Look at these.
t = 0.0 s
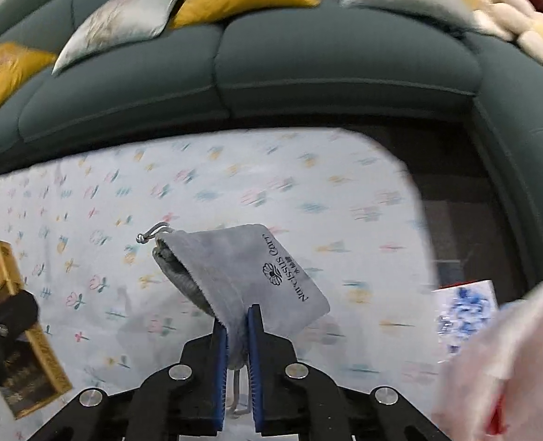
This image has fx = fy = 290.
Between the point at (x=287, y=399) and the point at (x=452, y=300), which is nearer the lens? the point at (x=287, y=399)
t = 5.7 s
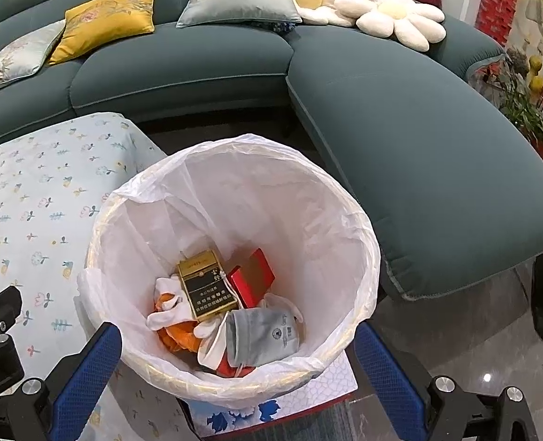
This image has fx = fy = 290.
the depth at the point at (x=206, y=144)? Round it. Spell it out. thirty-one centimetres
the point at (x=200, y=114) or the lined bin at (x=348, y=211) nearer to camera the lined bin at (x=348, y=211)
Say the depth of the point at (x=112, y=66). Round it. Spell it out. sixty-nine centimetres
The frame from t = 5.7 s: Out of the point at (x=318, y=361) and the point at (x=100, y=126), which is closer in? the point at (x=318, y=361)
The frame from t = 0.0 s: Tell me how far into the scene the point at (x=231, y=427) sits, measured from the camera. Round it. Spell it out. seventeen centimetres
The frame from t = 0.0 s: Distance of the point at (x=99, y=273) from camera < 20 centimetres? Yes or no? no
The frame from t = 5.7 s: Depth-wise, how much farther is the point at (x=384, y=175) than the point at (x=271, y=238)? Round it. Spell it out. seven centimetres
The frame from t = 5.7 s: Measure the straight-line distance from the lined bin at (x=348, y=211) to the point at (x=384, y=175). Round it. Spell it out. twenty-four centimetres
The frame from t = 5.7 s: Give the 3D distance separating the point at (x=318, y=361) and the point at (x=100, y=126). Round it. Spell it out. forty-five centimetres
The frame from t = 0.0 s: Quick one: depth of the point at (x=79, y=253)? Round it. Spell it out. twenty-six centimetres
